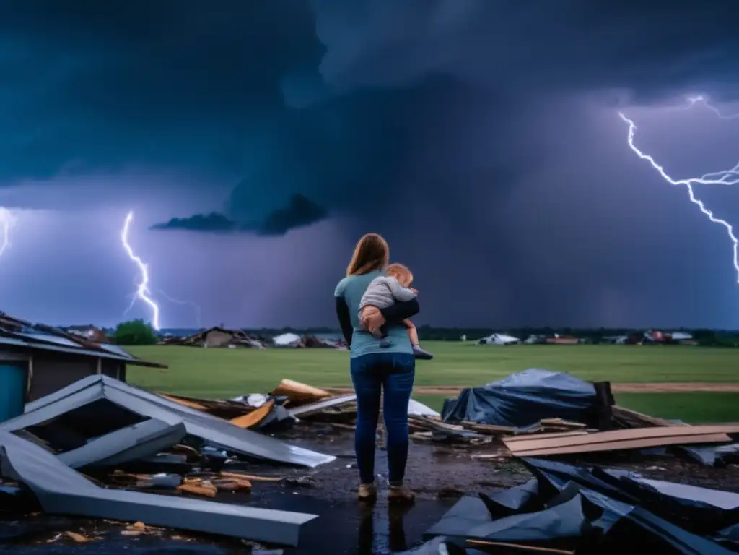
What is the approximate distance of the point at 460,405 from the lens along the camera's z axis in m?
8.78

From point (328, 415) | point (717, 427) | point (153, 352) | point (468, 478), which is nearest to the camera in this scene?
point (468, 478)

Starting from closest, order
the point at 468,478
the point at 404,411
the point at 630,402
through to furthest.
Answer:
the point at 404,411, the point at 468,478, the point at 630,402

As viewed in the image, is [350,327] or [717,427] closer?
[350,327]

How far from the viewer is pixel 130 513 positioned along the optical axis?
11.2 ft

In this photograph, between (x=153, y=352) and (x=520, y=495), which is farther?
(x=153, y=352)

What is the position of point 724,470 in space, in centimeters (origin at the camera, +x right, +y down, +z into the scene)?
(295, 161, 555)

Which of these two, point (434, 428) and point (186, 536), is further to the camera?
point (434, 428)

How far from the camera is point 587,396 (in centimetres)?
803

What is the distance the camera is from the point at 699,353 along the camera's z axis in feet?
76.6

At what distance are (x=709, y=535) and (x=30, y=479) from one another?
3389 mm

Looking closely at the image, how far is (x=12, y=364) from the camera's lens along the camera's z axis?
22.2 ft

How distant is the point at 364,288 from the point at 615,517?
1818 mm

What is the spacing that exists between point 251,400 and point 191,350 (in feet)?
53.3

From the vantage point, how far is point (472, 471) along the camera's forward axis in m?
5.35

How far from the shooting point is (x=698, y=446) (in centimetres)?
623

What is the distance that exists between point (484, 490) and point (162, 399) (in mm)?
3121

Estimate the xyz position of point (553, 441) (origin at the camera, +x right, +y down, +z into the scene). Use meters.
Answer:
(1.69, 1.50, 6.09)

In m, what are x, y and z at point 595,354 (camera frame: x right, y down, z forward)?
(9.48, 3.23, 28.00)

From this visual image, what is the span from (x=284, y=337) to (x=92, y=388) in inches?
905

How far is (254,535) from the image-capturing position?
315 cm

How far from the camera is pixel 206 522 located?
3248 millimetres

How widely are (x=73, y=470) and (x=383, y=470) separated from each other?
2.37m
